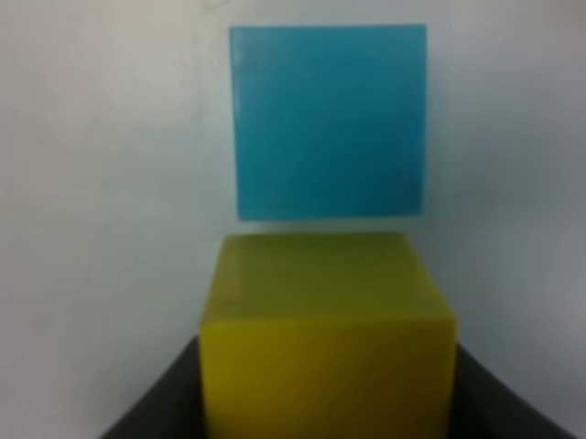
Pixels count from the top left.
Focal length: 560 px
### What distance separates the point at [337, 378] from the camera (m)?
~0.098 m

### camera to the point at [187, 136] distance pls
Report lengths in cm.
~15.7 cm

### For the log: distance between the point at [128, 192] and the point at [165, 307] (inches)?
~1.4 in

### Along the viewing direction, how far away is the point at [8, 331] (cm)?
~16.5 cm

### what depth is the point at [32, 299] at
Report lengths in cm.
~16.4 cm

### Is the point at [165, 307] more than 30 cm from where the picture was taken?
No

